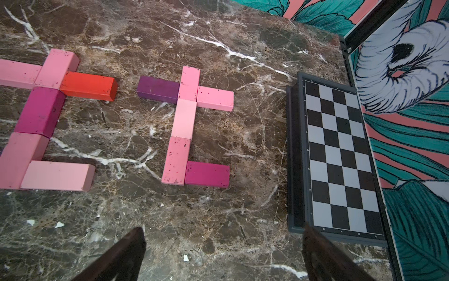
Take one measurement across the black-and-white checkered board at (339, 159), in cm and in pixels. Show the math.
Physical span: about 22.0 cm
Edges: (330, 87), (348, 230)
Span in pixels = sqrt((348 - 330)^2 + (230 - 87)^2) = 144 px
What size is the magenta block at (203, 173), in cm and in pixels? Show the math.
Physical span: about 6.0 cm
Edges: (185, 172), (229, 176)
Span in pixels = sqrt((229 - 185)^2 + (176 - 172)^2) = 44 px
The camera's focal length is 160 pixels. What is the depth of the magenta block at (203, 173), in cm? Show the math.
Distance = focal length * physical span / span in pixels = 160 * 6.0 / 44 = 21.8 cm
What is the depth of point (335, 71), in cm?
36.5
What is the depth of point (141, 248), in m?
0.091
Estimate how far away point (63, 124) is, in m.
0.211
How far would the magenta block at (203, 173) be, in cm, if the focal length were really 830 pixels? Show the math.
Distance = focal length * physical span / span in pixels = 830 * 6.0 / 44 = 113.2 cm
